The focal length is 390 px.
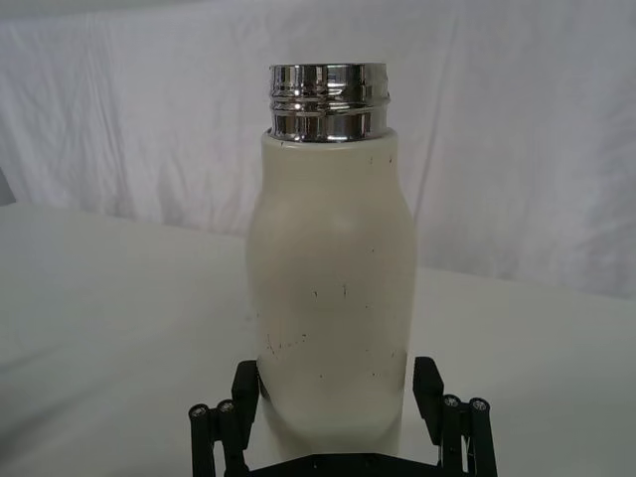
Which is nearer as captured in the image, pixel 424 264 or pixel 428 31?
pixel 428 31

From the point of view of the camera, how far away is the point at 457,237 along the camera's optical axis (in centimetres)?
50.5

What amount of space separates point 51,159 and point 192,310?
561mm

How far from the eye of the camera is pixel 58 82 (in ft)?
2.18

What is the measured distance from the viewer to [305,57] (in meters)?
0.49

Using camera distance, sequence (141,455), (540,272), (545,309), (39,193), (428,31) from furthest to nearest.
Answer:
(39,193), (540,272), (428,31), (545,309), (141,455)

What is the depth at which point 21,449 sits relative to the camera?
26.0 centimetres

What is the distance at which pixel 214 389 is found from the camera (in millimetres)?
306

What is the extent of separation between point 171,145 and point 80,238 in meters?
0.20

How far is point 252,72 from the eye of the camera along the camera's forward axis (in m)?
0.52

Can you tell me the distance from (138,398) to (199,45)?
1.528 ft

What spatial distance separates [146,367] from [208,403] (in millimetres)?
76

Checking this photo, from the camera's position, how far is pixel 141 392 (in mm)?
305

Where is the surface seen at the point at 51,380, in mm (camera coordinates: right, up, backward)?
(-222, -111, -318)

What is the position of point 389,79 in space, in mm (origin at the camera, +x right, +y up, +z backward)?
(80, 196, -459)

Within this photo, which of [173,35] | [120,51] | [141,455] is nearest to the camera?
[141,455]

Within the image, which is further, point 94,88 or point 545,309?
point 94,88

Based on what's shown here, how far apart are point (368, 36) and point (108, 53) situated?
417 mm

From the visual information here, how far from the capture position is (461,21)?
1.357 ft

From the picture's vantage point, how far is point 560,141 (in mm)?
422

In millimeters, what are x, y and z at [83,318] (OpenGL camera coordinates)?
(-244, -76, -399)

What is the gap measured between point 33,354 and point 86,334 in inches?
1.72

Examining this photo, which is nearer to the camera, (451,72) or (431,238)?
(451,72)
